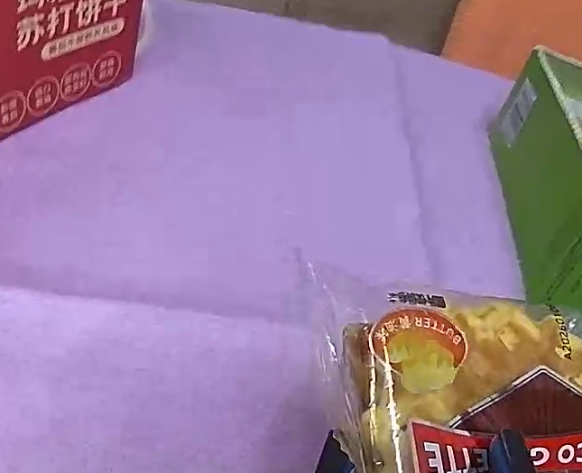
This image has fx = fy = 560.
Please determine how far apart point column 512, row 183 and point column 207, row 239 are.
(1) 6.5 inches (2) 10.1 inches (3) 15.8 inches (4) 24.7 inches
1
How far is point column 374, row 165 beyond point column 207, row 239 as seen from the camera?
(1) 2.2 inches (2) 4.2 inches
1
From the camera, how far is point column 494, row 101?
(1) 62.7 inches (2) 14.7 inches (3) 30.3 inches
2
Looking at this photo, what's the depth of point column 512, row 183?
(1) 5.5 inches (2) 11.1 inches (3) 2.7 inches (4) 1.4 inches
2
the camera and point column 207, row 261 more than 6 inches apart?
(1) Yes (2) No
1
